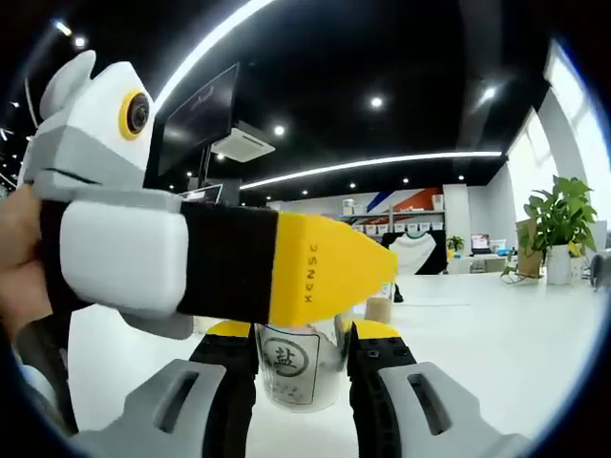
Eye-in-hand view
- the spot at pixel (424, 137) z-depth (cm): 299
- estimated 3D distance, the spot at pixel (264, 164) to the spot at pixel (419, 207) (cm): 406
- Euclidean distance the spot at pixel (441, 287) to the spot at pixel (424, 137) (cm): 359
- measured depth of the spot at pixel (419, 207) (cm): 461
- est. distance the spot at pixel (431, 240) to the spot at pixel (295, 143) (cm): 331
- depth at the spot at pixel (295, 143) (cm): 368
